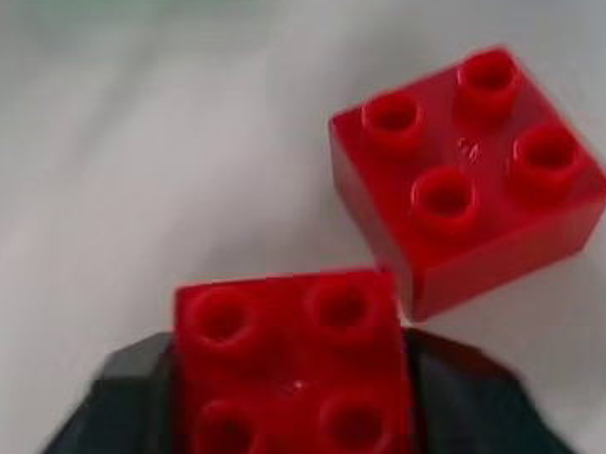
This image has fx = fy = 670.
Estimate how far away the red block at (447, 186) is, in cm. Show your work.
Physical span: about 3.4 cm
Edge pixels: (358, 225), (573, 132)
Span in pixels = sqrt((573 - 358)^2 + (225 - 132)^2) = 234 px
Depth = focal length * physical span / span in pixels = 670 * 3.4 / 234 = 9.7 cm
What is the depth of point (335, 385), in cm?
8.5
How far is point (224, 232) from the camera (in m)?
0.121
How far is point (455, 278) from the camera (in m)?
0.097
